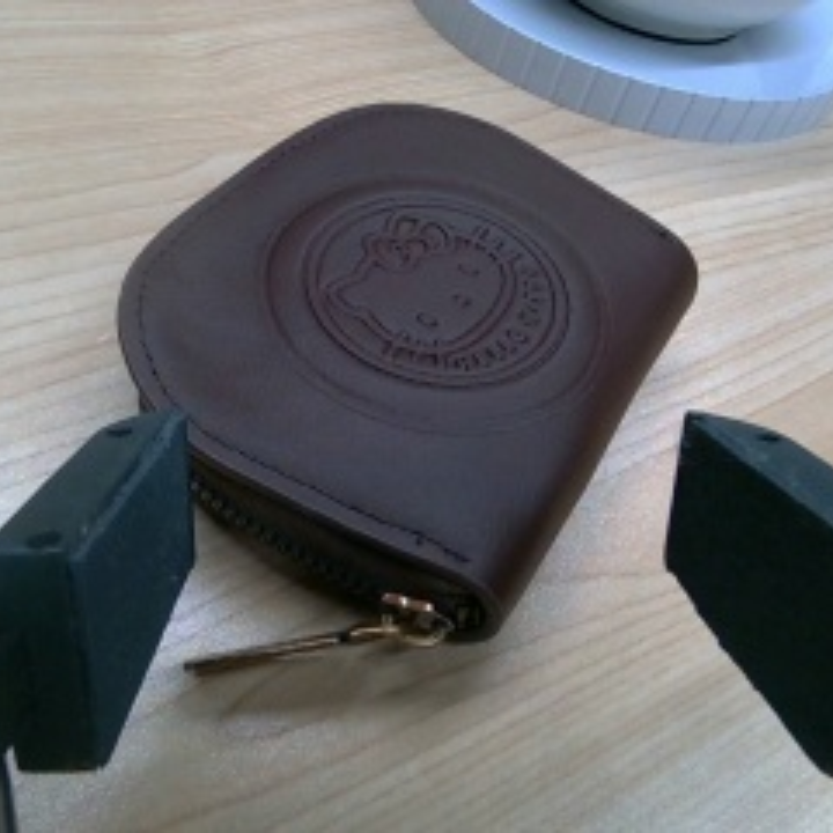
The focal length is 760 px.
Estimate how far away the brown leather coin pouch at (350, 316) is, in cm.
13.7
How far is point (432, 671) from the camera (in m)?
0.124
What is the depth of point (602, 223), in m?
0.158
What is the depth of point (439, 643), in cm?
11.6
